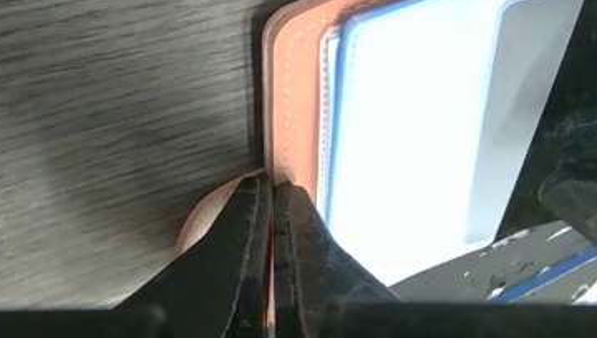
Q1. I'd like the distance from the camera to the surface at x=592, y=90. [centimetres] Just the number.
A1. 16.6

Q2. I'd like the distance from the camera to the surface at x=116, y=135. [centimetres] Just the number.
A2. 12.1

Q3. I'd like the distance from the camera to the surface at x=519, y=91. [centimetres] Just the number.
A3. 15.9

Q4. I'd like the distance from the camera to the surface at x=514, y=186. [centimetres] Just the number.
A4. 18.6

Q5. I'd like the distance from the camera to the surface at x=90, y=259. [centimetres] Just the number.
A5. 14.1

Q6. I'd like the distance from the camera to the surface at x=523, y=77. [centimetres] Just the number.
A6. 15.6

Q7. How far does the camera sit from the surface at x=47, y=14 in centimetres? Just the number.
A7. 9.8

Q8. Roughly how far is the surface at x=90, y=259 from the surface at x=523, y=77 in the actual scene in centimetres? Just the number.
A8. 9.8

